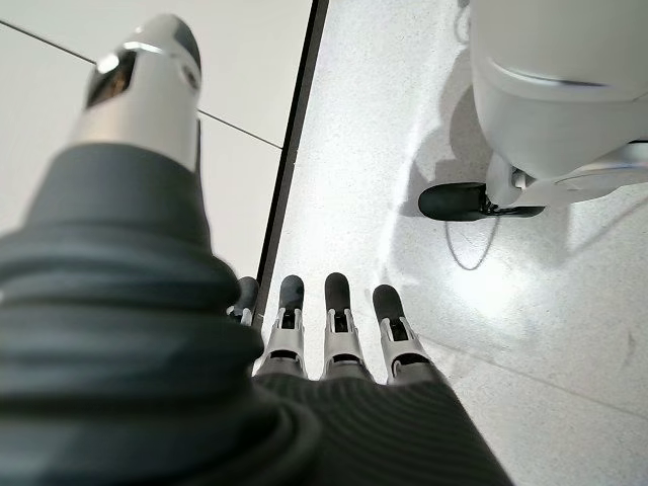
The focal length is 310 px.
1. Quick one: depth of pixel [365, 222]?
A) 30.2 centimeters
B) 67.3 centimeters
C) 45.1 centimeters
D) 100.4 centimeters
B
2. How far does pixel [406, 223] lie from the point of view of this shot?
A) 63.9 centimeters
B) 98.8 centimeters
A
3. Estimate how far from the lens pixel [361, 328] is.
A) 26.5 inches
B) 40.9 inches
A
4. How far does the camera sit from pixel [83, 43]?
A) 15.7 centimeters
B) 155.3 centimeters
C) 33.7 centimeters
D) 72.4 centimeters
C
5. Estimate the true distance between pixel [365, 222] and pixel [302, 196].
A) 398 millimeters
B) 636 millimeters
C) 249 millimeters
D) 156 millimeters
D
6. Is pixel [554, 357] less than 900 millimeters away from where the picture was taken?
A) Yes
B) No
A
